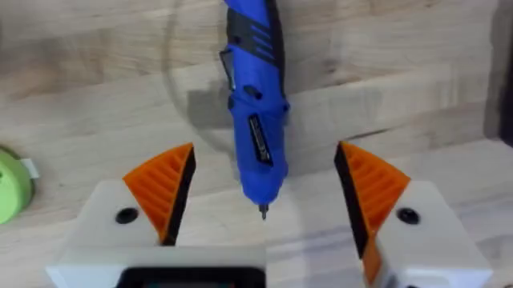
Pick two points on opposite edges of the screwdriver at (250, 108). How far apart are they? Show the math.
True size ≈ 5.3 cm
Edges: (230, 110), (289, 106)
Apparent size = sqrt((289 - 230)^2 + (110 - 106)^2) = 59 px
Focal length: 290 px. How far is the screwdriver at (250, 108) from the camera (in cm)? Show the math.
Distance from the camera = focal length * true size / apparent size = 290 * 5.3 / 59 = 26.1 cm
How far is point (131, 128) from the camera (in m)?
0.292
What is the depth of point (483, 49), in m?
0.287
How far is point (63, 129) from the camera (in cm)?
28.8
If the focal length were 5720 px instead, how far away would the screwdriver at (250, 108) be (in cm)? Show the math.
Distance from the camera = focal length * true size / apparent size = 5720 * 5.3 / 59 = 513.8 cm
